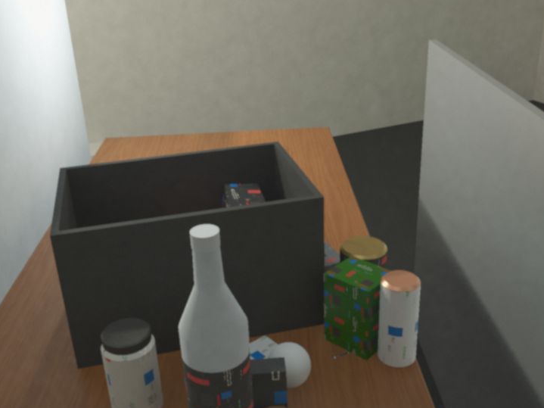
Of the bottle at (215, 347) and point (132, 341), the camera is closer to the bottle at (215, 347).
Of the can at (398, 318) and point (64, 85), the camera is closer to the can at (398, 318).
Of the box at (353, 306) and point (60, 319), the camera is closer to the box at (353, 306).
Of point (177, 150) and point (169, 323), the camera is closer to point (169, 323).
